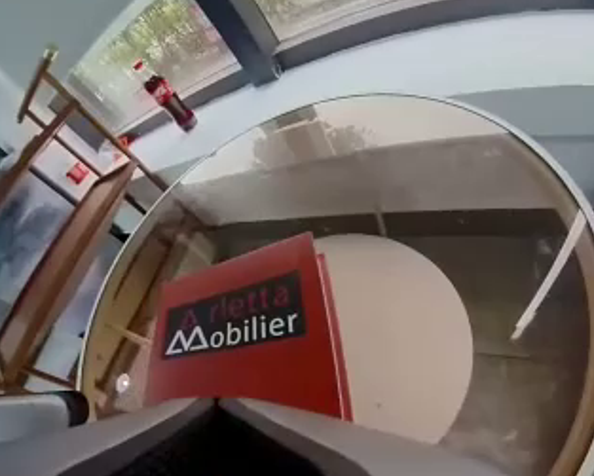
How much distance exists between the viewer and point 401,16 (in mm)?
565

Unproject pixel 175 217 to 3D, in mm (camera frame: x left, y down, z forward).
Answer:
(218, -40, 490)

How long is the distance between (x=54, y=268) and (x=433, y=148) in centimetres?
84.6

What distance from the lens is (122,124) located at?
3.611 ft

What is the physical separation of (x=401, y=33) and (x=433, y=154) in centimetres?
42.6

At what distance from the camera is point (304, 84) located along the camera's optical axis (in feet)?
2.10

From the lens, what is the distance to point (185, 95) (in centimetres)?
85.9

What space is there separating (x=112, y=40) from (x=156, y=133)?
0.38m

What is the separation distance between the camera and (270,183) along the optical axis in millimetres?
510

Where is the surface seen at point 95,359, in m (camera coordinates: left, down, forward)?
(0.293, 0.185, 0.338)

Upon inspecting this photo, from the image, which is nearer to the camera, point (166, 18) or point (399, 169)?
point (399, 169)

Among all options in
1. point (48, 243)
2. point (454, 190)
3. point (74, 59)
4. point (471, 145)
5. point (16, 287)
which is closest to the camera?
point (471, 145)

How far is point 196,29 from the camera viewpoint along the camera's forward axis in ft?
2.46

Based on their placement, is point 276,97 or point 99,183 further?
point 99,183

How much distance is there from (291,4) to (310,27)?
0.258 ft

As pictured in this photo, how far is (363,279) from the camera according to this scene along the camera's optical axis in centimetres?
45.7

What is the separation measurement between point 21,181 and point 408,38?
4.509ft

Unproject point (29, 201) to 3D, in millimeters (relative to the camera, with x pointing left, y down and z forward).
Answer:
(1061, -169, 840)

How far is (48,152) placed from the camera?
91.4cm

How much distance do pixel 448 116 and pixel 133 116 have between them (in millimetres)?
1213

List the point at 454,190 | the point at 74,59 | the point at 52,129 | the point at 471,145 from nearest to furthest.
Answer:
the point at 471,145 → the point at 454,190 → the point at 52,129 → the point at 74,59

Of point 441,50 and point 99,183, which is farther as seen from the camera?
point 99,183

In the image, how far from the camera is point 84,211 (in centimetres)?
69.1
